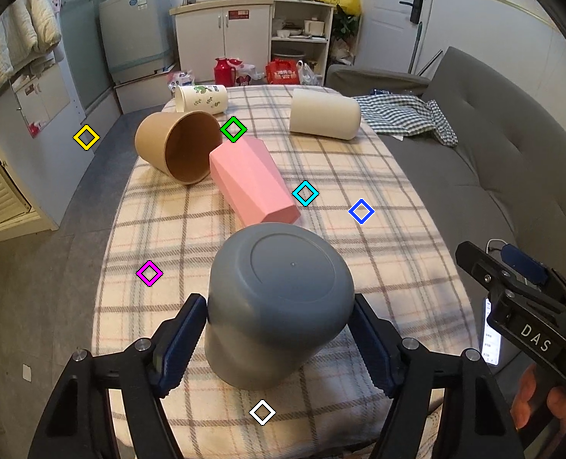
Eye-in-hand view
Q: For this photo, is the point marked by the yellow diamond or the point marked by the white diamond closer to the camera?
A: the point marked by the white diamond
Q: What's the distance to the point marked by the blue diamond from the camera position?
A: roughly 0.263 metres
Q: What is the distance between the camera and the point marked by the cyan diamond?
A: roughly 0.273 metres
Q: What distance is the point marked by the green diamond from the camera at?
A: roughly 0.349 metres
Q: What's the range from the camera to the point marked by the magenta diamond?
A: roughly 0.200 metres
